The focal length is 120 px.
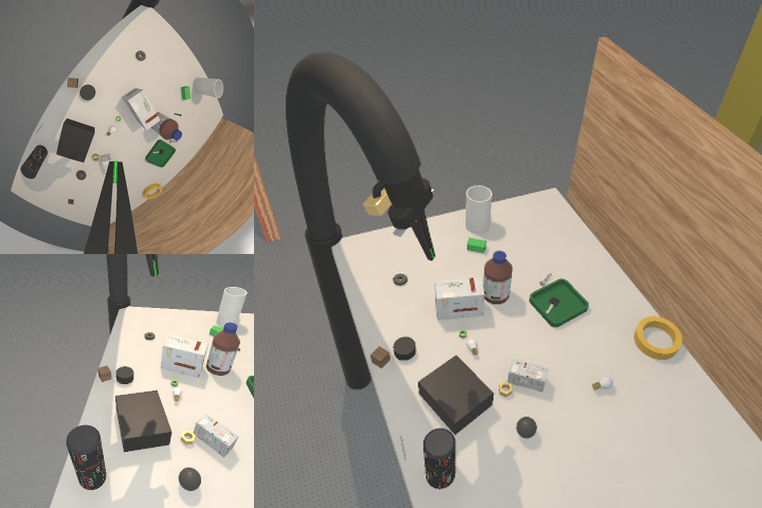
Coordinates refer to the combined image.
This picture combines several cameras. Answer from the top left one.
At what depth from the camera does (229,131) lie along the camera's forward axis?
525 mm

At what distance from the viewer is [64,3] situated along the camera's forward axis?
60.1 cm

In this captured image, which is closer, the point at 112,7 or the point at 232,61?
the point at 112,7

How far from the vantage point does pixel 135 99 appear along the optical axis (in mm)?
314

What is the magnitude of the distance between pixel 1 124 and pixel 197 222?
1.80 meters

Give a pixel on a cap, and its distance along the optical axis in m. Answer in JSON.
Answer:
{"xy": [87, 92], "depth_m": 0.327}

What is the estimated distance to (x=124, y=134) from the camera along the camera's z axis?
430 mm

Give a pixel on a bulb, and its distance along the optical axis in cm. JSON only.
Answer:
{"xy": [112, 130], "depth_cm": 38.8}

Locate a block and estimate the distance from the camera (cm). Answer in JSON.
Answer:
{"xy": [72, 82], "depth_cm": 30.2}

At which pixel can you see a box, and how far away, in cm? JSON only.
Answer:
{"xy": [141, 108], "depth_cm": 32.7}

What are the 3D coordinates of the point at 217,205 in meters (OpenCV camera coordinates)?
(0.422, 0.343, 0.368)

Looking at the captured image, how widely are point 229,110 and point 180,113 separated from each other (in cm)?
194.1

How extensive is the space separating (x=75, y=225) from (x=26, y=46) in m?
2.87

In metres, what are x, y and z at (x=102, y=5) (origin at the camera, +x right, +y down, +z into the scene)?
(-0.175, -1.120, 0.715)

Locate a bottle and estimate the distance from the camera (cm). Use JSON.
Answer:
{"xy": [167, 128], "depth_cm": 34.0}

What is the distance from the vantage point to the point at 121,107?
1.289 feet

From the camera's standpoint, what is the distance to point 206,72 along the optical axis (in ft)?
4.01

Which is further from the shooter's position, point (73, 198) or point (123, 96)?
point (73, 198)

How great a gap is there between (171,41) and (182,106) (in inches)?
10.13

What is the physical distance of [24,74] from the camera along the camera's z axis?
2.463 feet

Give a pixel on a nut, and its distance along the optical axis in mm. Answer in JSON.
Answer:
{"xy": [119, 119], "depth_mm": 401}

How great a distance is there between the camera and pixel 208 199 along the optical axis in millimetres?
419

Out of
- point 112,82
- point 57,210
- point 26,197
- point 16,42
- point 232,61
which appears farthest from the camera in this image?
point 232,61
